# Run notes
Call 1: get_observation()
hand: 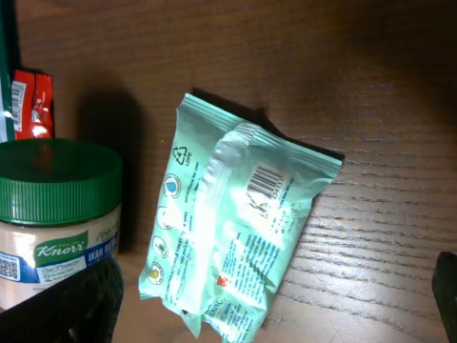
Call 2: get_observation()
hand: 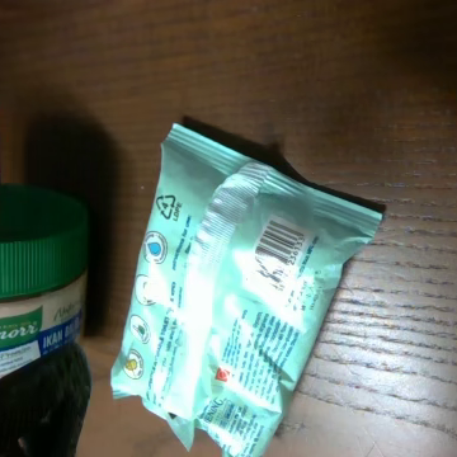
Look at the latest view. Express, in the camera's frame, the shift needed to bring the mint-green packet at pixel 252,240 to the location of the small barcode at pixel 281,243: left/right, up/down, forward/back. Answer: right 1.0 cm, then down 0.1 cm, then back 0.2 cm
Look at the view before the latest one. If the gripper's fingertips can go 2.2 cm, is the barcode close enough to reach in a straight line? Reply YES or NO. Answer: NO
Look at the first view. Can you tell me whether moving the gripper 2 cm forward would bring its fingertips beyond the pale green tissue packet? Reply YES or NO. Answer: NO
